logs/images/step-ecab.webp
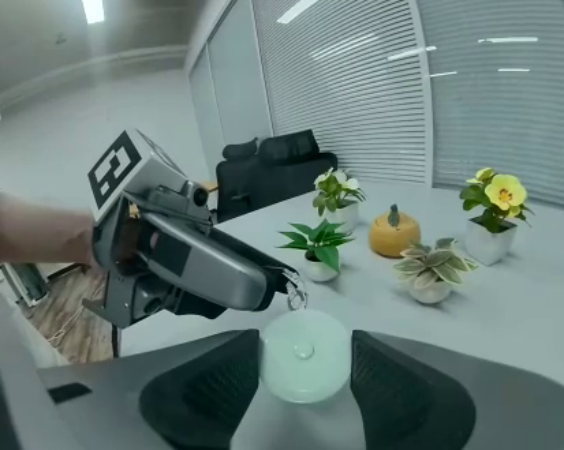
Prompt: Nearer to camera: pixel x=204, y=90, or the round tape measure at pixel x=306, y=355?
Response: the round tape measure at pixel x=306, y=355

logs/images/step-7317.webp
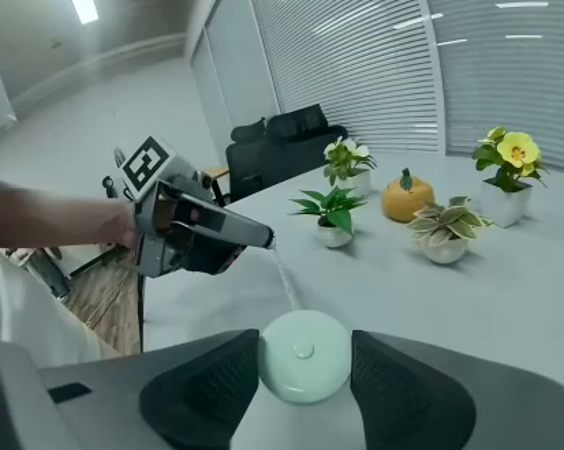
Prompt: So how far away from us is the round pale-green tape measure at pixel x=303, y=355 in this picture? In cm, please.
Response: 9.4 centimetres

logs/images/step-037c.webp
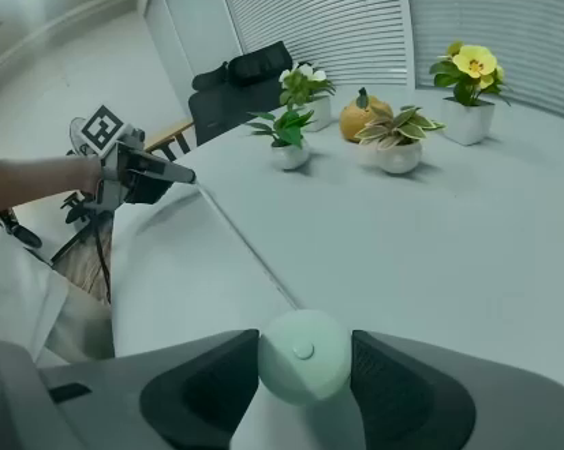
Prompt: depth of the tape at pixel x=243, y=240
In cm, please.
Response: 23.6 centimetres

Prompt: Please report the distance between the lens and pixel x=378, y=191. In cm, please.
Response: 22.7 centimetres

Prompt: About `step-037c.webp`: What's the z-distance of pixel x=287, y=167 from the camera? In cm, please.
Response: 31.9 centimetres

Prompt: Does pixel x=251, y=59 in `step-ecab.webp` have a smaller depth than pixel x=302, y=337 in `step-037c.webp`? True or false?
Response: false

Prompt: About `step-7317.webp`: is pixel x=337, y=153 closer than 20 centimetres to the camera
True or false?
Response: false

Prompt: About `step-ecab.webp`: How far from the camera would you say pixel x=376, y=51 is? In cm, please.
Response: 66.4 centimetres

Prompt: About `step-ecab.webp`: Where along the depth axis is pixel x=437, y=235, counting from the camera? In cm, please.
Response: 37.2 centimetres

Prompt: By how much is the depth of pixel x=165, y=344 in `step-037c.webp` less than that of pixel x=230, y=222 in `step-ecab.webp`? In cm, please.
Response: 55.4 centimetres

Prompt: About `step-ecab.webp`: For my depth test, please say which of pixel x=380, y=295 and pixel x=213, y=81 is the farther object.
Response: pixel x=213, y=81

